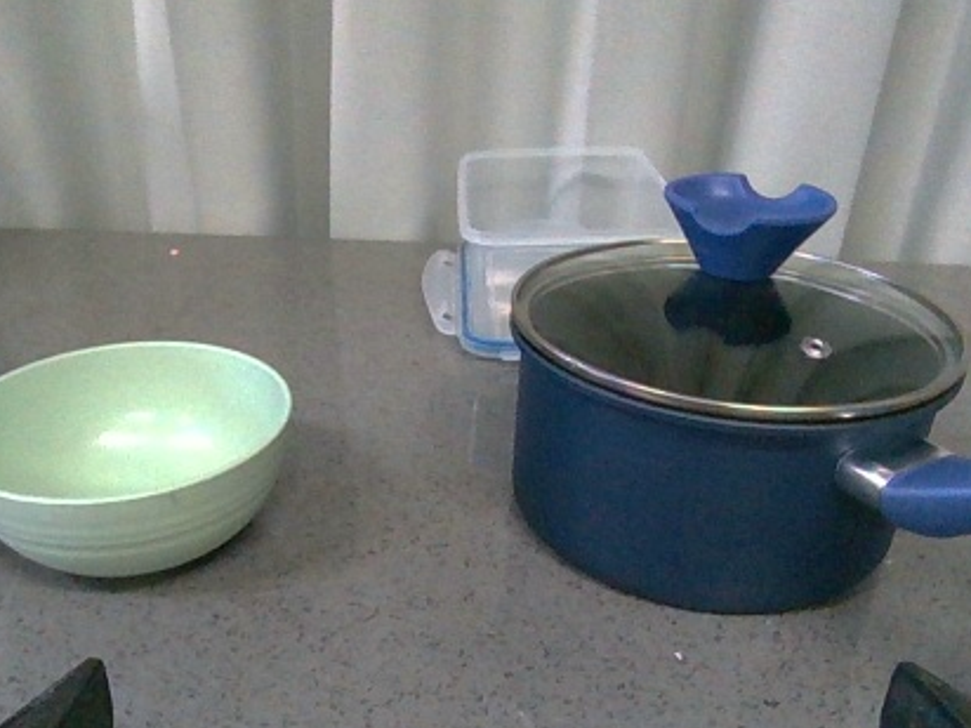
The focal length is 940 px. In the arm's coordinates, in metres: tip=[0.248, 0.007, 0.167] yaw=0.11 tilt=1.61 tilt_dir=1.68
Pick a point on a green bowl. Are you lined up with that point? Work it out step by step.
Green bowl: pixel (116, 453)
Going straight down, the gripper lands: below the picture
Gap right in the picture ≈ -0.138 m
Gap up in the picture ≈ 0.298 m
Picture right, in the arm's axes = (cos(yaw), sin(yaw)) = (cos(0.11), sin(0.11)) = (0.994, 0.110)
Picture up, in the arm's axes = (-sin(yaw), cos(yaw)) = (-0.110, 0.994)
Move = gap right × picture right + gap up × picture up = -0.138 × (0.994, 0.110) + 0.298 × (-0.110, 0.994) = (-0.170, 0.281) m
Goal = tip + move = (0.248, 0.007) + (-0.170, 0.281) = (0.078, 0.288) m
Distance to move = √((-0.170)² + 0.281²) = 0.328 m
Lined up (within 0.02 m)? 0.328 ≥ 0.02, so no
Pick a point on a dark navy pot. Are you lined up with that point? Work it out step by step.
Dark navy pot: pixel (729, 444)
Going straight down, the gripper lands: below the picture
Gap right in the picture ≈ 0.096 m
Gap up in the picture ≈ 0.194 m
Picture right, in the arm's axes = (cos(yaw), sin(yaw)) = (cos(0.11), sin(0.11)) = (0.994, 0.110)
Picture up, in the arm's axes = (-sin(yaw), cos(yaw)) = (-0.110, 0.994)
Move = gap right × picture right + gap up × picture up = 0.096 × (0.994, 0.110) + 0.194 × (-0.110, 0.994) = (0.074, 0.203) m
Goal = tip + move = (0.248, 0.007) + (0.074, 0.203) = (0.322, 0.210) m
Distance to move = √(0.074² + 0.203²) = 0.216 m
Lined up (within 0.02 m)? 0.216 ≥ 0.02, so no
